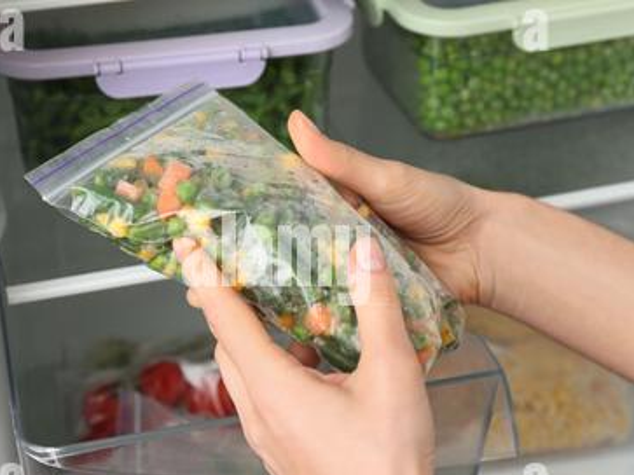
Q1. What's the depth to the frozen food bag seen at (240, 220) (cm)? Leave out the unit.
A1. 72.5

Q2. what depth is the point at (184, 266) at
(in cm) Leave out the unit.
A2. 72.3

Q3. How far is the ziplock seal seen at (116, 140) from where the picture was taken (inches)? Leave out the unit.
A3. 29.5

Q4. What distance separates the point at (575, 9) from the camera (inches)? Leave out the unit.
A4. 33.9

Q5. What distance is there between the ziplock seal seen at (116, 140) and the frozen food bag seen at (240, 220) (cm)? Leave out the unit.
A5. 7.0

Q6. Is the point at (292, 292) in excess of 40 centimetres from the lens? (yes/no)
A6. yes

